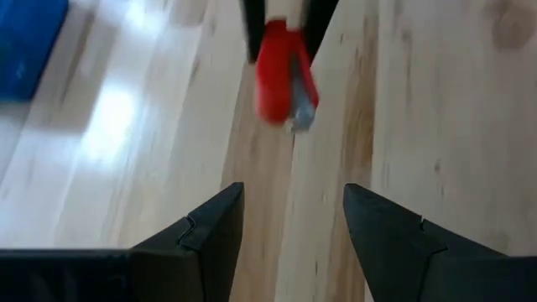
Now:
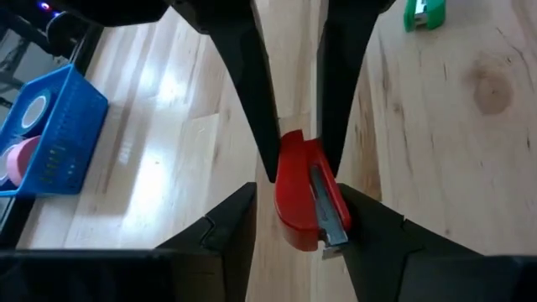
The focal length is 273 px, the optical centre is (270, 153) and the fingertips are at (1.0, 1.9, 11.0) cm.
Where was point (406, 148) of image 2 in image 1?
[409, 76]
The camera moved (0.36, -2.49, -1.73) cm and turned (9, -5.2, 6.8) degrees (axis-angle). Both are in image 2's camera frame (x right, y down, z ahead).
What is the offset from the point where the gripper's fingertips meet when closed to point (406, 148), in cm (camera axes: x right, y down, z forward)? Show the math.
In image 1: (409, 76)
Lens distortion: small
Corrected for the turn = (409, 76) rotated by (-9, 5.2, -6.8) degrees = (428, 101)
Parallax in y = 101 - 148 = -47 px
Pixels from centre = 101 - 153 = -52 px
Depth = (focal length × move down - pixels from centre × move ahead) / parallax = (273 × (-2.49) - (-52) × (-1.73)) / (-47) = (-679.77 - 89.96) / (-47) = -769.73 / (-47) = 16.4 cm
Right of the camera ≈ 8.3 cm
Down from the camera ≈ -0.4 cm
Offset = (right, down, depth) - fingertips = (8.3, -0.4, 16.4) - (1.0, 1.9, 11.0) = (7.3, -2.3, 5.4) cm
Would the fingertips close on that exact spot? no
